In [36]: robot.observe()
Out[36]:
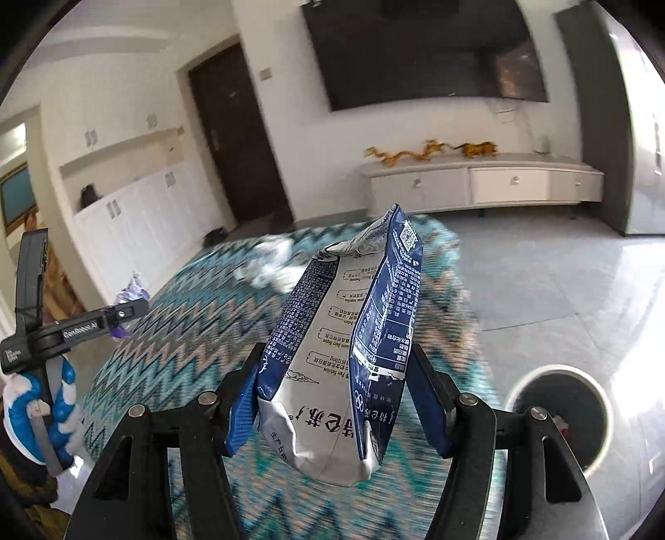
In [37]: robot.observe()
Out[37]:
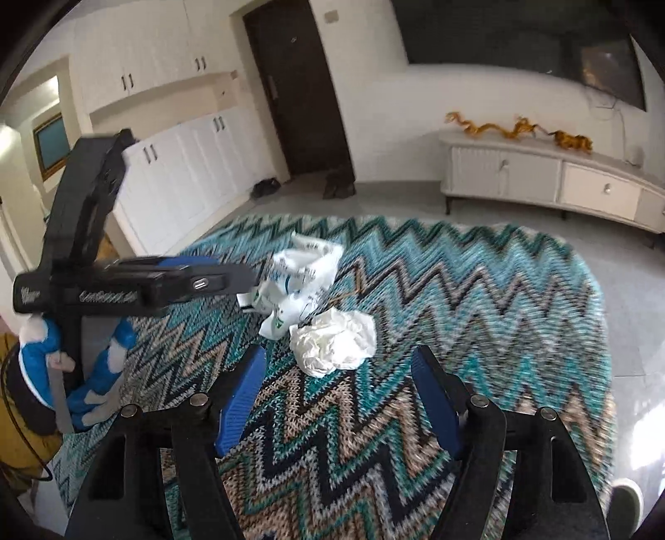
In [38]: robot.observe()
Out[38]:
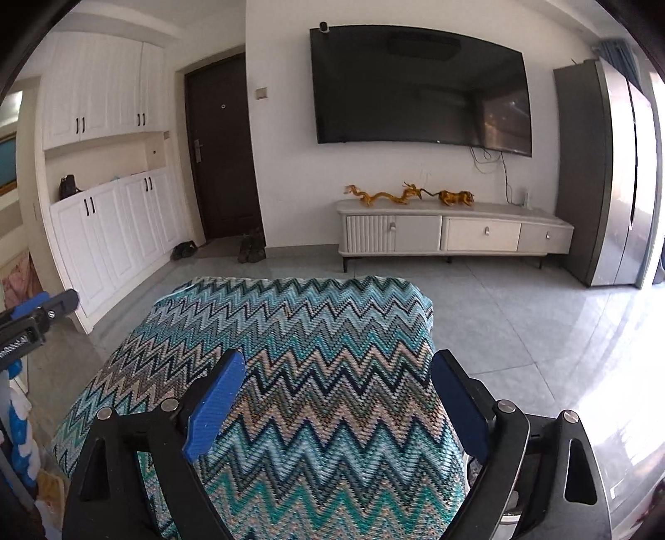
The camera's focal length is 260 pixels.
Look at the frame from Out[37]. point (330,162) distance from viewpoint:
224cm.
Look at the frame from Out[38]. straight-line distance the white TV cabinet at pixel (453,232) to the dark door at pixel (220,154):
224cm.
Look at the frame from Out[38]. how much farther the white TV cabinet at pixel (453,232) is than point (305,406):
116cm.
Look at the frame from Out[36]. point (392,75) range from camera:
116cm.
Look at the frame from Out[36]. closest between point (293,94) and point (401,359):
Point (401,359).
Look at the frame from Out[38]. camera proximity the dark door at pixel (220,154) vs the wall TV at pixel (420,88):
The wall TV.
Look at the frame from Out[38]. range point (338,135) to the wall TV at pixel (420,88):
64cm.
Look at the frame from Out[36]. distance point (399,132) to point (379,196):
48cm.
